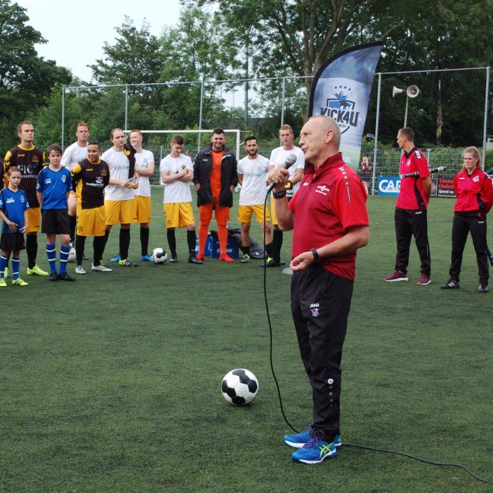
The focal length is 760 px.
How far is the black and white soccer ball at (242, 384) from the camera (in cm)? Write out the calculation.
Endpoints: (221, 387), (258, 387)
True size ≈ 25.0 cm
Size in the image = 258 - 221 = 37 px
Distance from the camera = focal length · true size / size in the image = 760 · 25.0 / 37 = 513.5 cm
